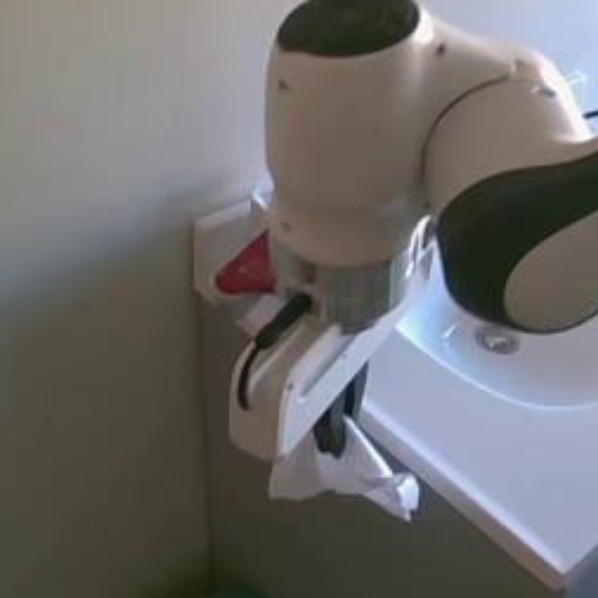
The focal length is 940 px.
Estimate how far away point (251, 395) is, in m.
0.546
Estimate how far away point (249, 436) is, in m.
0.581
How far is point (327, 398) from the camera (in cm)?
61.0
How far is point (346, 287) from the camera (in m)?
0.547
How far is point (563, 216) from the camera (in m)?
0.436
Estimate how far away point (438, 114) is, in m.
0.502
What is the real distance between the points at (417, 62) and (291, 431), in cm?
23.6
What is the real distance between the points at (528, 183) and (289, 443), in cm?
23.7
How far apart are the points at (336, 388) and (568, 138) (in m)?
0.236
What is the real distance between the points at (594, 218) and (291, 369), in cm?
20.2
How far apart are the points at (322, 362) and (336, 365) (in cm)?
1.8
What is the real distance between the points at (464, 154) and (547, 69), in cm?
8.4
